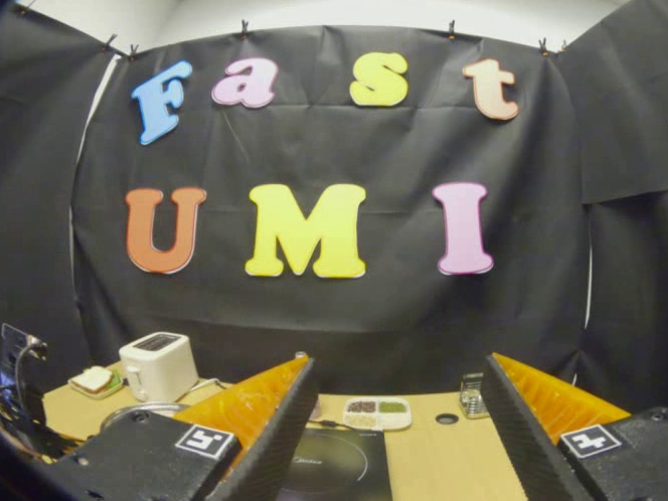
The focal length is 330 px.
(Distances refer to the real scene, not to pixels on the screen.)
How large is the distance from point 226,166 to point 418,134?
0.67 meters

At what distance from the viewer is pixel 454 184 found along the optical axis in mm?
991

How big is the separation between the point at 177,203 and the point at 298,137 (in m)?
0.48

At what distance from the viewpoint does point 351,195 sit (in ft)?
3.38

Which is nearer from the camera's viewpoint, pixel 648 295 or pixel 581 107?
pixel 648 295

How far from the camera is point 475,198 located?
97.6 cm

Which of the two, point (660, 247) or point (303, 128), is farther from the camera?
point (303, 128)

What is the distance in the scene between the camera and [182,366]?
2.572ft

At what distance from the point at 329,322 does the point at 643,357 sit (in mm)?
972

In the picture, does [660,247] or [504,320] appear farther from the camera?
[504,320]

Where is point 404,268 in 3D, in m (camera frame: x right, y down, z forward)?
(0.218, 0.063, 0.986)

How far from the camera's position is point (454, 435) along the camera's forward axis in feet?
1.85

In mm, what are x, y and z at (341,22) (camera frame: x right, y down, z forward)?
(-28, -1095, 1065)

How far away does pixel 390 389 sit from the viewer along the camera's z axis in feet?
3.14

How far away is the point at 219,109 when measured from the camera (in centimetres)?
102.8

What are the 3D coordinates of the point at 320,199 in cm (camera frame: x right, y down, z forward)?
(-4.6, -18.2, 102.7)

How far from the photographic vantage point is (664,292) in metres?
0.51

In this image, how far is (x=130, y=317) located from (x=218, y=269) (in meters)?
0.42

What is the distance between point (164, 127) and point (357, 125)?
0.73m

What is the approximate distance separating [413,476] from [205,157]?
115.5cm

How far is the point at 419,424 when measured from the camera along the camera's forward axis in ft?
2.08
